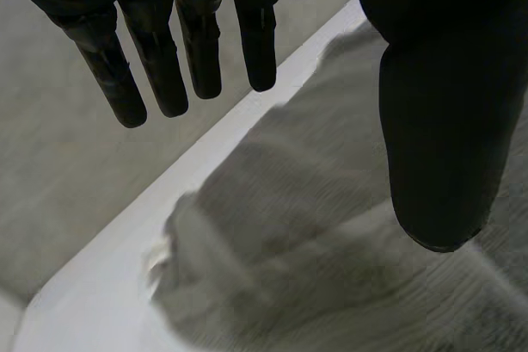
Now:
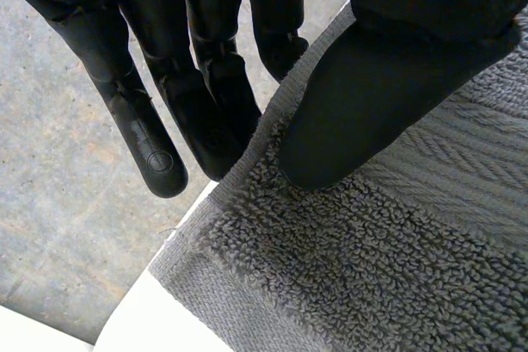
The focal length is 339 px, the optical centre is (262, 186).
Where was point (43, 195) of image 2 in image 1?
[8, 176]
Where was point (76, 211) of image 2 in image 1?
[34, 192]
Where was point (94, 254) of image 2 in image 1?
[41, 229]
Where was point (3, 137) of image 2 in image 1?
out of view
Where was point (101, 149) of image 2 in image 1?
[65, 147]
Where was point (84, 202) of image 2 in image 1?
[42, 186]
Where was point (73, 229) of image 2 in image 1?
[28, 206]
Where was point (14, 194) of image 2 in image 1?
out of view
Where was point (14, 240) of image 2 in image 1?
out of view
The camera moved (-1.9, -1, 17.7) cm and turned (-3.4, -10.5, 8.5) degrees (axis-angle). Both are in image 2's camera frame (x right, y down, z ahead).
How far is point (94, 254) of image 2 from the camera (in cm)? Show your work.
Match in image 1: (41, 229)
Lens distortion: small
With the camera's turn undone = (41, 229) rotated by (3.4, 10.5, -8.5) degrees = (128, 230)
Disparity in x = 128 − 94 = 34 px
Pixels from centre = 128 − 262 = -134 px
Depth = (focal length × move right − pixels from centre × move ahead) / disparity = (339 × (-1.9) − (-134) × 17.7) / 34 = (-644.1 − (-2371.8)) / 34 = 1727.7 / 34 = 50.8 cm
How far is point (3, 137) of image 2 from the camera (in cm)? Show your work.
Match in image 1: out of view, so can't triangulate
Estimated depth ≈ 44.2 cm
